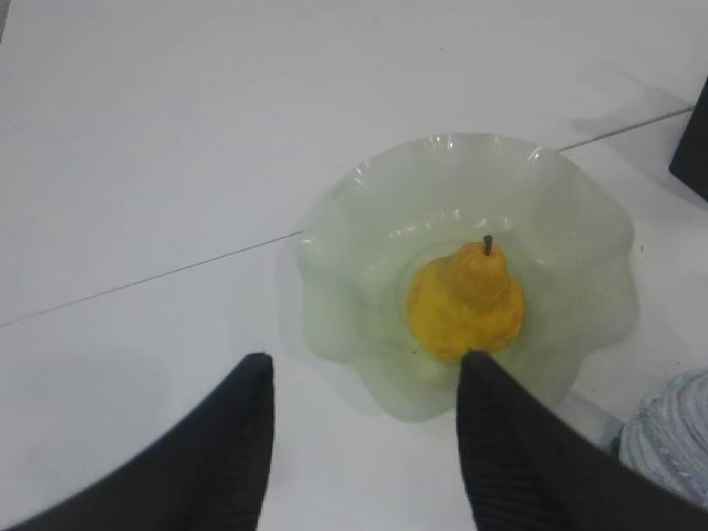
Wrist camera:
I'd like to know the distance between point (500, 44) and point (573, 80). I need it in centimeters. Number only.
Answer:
8.6
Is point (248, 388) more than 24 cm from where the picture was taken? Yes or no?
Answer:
no
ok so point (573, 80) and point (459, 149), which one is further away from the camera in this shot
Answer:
point (573, 80)
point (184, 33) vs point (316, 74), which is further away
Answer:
point (184, 33)
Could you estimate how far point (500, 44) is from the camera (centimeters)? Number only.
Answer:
54.6
